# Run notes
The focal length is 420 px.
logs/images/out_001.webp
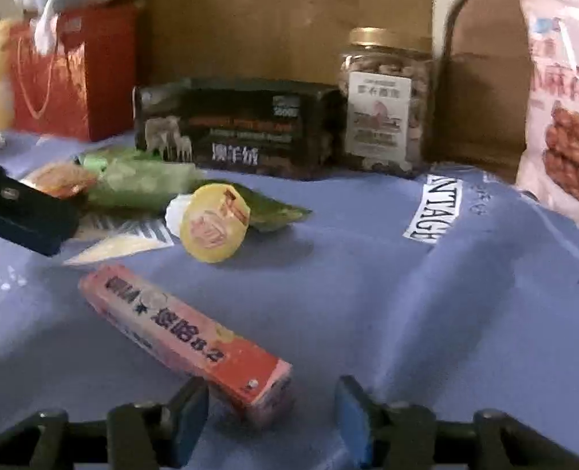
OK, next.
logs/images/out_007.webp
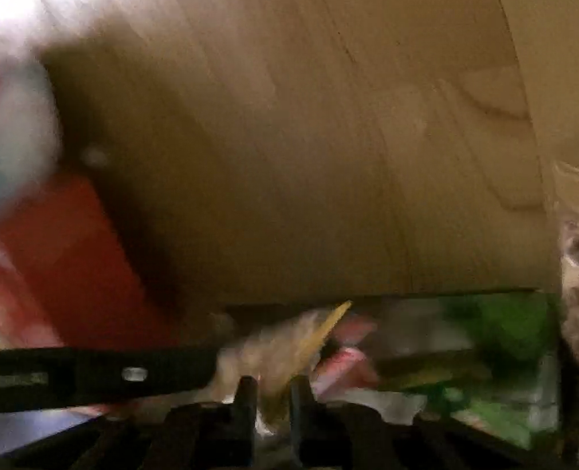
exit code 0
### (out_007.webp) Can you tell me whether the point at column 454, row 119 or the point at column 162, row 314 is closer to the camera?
point at column 454, row 119

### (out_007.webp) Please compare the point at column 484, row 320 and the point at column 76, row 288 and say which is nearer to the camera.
point at column 484, row 320

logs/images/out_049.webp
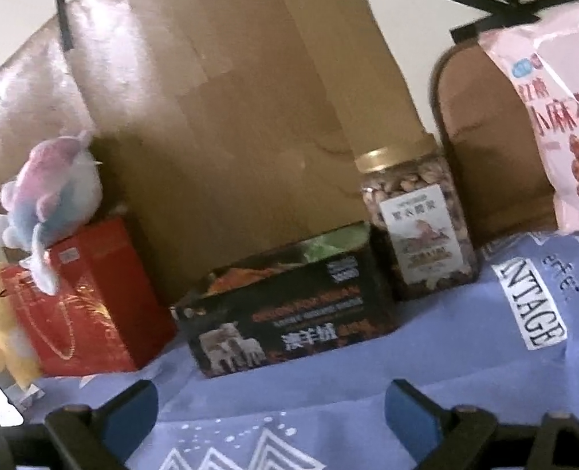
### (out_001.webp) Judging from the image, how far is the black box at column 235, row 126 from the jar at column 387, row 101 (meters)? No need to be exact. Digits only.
0.15

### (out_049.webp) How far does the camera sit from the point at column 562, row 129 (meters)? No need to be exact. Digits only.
0.33

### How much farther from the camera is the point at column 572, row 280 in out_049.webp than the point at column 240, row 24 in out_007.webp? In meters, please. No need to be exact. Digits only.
0.04

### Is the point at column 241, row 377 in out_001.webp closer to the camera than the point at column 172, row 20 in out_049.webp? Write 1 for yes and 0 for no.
1

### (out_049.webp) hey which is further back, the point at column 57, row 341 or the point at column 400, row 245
point at column 57, row 341

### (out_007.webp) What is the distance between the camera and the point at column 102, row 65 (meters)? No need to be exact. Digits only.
0.29

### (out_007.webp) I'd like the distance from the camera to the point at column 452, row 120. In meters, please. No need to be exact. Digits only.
0.20

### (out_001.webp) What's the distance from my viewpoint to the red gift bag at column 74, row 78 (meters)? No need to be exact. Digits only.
0.50

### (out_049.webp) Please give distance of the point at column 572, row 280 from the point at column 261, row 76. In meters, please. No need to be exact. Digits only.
0.39

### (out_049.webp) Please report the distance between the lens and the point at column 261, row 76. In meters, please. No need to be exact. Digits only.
0.48

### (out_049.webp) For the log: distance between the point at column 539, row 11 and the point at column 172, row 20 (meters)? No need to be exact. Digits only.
0.44

